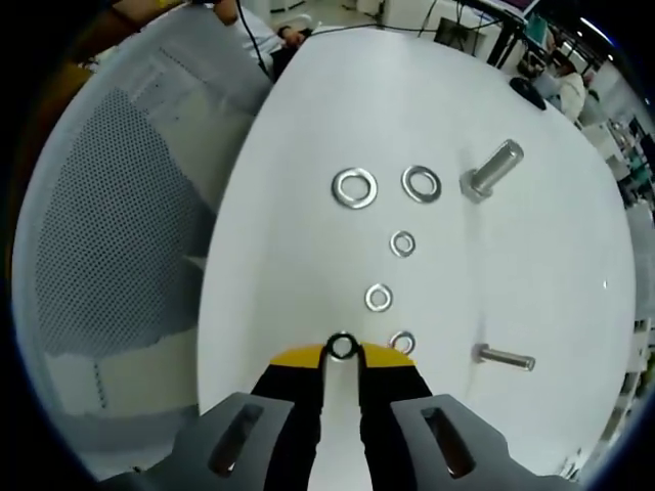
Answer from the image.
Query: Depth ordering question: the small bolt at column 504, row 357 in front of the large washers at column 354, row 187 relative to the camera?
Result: yes
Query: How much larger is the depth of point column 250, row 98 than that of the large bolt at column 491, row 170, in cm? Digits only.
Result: 7.8
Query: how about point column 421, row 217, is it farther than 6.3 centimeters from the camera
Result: yes
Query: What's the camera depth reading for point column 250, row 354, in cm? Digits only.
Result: 13.4
